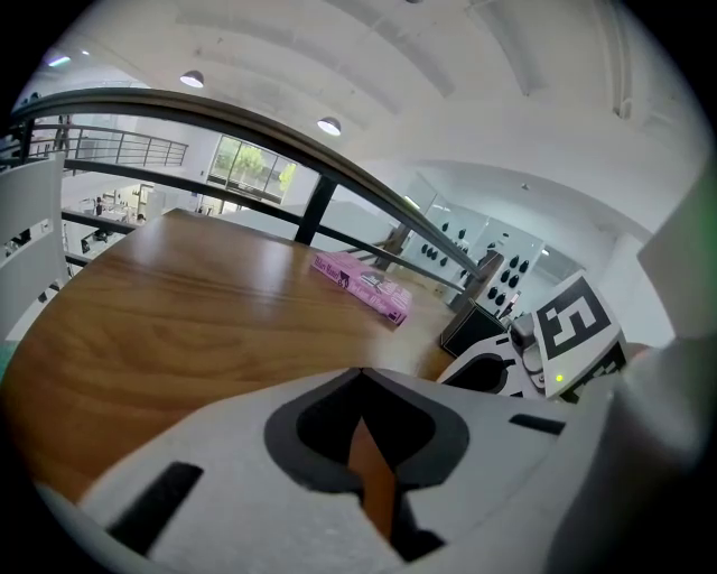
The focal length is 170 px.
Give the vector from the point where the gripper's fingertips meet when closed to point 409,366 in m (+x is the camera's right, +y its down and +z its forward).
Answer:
(0.070, 0.070, 0.127)

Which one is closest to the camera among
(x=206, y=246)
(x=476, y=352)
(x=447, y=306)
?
(x=476, y=352)

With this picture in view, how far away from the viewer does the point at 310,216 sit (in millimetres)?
518

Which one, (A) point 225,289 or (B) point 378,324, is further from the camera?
(B) point 378,324

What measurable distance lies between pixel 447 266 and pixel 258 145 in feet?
12.645

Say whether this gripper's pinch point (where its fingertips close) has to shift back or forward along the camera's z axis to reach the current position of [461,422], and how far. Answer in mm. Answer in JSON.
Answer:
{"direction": "back", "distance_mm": 64}

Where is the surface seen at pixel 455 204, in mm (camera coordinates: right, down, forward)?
(2456, -2032, 3679)

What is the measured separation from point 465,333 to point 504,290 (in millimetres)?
3398

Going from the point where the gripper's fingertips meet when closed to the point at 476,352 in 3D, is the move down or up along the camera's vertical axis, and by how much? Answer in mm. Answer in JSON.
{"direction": "down", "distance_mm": 25}

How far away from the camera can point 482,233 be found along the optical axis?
310.2cm

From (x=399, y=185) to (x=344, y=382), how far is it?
12.829 ft

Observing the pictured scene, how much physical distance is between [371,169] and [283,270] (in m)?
4.202

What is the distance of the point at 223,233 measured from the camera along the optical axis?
299mm

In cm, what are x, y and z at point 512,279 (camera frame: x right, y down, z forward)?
(287.1, -10.0, 249.2)

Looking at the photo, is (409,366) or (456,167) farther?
(456,167)

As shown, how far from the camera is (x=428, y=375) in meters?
0.237

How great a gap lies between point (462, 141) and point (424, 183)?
1.801 meters

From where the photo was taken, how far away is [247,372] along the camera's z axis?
0.399 ft

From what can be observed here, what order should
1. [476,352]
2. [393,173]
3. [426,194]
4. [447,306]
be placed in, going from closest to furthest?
[476,352], [447,306], [393,173], [426,194]

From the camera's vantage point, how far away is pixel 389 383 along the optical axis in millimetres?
83

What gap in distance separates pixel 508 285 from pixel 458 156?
2400 mm

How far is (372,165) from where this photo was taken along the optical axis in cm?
341.6

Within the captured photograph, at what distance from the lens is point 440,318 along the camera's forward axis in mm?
513

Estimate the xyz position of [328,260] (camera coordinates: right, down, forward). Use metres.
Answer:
(-0.065, -0.055, 0.374)

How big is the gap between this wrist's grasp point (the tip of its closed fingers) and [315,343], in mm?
104

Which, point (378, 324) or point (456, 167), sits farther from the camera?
point (456, 167)

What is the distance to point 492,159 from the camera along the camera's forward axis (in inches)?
53.77
